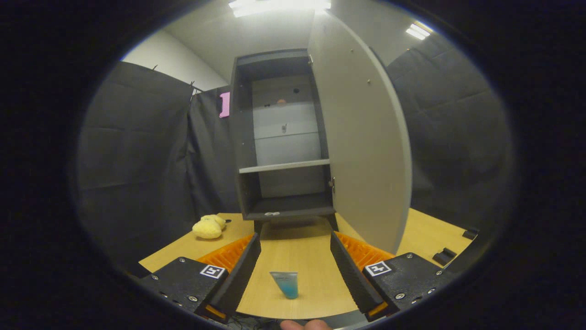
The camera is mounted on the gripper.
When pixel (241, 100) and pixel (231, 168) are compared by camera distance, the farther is pixel (231, 168).
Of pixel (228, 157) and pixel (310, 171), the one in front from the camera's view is pixel (310, 171).
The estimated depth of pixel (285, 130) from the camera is 75.4 centimeters.
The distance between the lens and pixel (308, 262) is 35.3 centimeters.
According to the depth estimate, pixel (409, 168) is 15.7 centimeters from the camera.
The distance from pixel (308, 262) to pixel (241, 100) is 74.2 centimeters.
